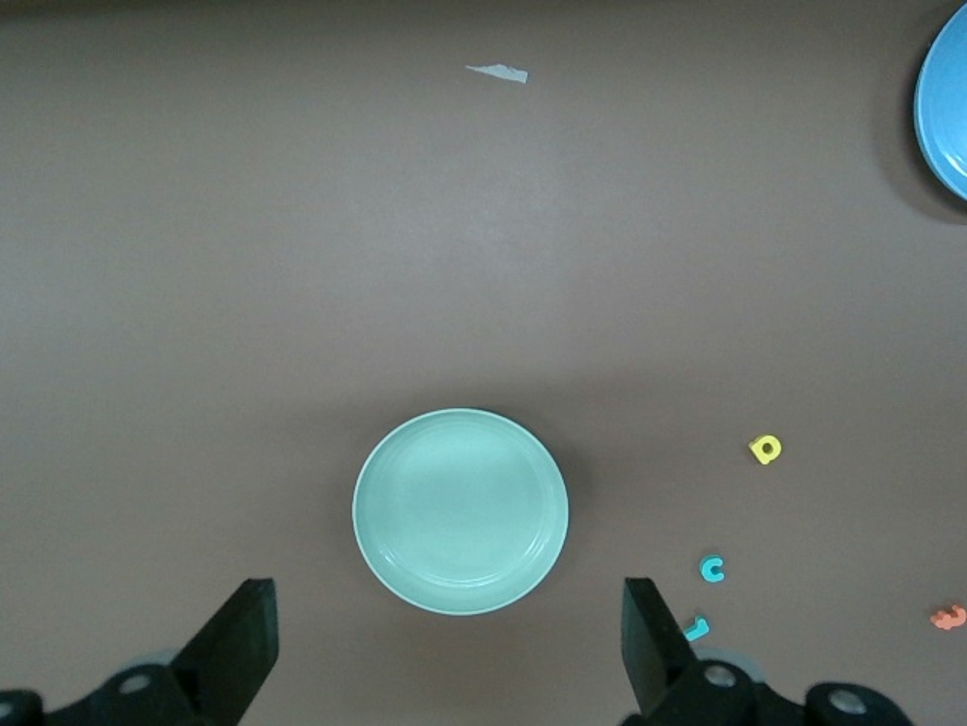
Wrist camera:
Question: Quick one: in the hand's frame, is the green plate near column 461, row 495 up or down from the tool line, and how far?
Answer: 91 mm down.

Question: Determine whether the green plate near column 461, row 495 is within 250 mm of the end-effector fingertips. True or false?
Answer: False.

